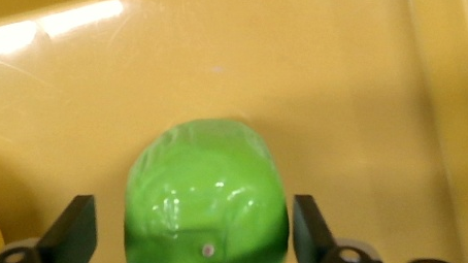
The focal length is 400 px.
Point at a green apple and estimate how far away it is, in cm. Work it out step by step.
Pixel: (204, 228)
Endpoints: (124, 219), (288, 219)
Size in pixels = 288 - 124 = 164 px
Actual size ≈ 5.8 cm
Depth = focal length * actual size / size in pixels = 400 * 5.8 / 164 = 14.1 cm
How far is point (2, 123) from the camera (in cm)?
20.4
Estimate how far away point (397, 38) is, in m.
0.202
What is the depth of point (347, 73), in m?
0.202
